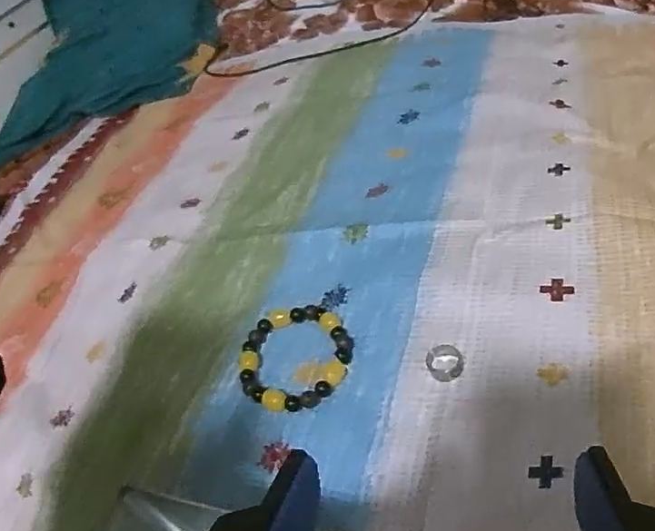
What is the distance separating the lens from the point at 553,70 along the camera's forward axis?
507 mm

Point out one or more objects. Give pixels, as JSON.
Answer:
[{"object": "yellow-and-black bead bracelet", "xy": [297, 358]}, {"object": "small clear ring", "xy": [444, 361]}]

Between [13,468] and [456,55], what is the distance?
58.3 centimetres

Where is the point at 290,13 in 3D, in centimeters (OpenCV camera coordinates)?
(-7.9, -41.7, 86.4)

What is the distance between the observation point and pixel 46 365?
0.418m

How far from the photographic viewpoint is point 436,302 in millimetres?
327

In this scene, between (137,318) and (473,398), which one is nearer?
(473,398)

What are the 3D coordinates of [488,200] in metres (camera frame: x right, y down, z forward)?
(0.111, -0.047, 0.380)

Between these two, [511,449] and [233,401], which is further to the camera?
[233,401]

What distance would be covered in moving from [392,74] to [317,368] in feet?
1.277

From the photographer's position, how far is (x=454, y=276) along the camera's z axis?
0.336 metres

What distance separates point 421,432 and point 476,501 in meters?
0.049

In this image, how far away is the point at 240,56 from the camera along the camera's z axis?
82.4cm

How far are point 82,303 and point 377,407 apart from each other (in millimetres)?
303

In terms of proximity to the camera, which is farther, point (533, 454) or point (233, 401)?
point (233, 401)

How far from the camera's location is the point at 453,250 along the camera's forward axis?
354mm

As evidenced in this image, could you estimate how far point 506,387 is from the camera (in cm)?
26.7

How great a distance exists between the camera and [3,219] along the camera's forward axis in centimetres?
70.8
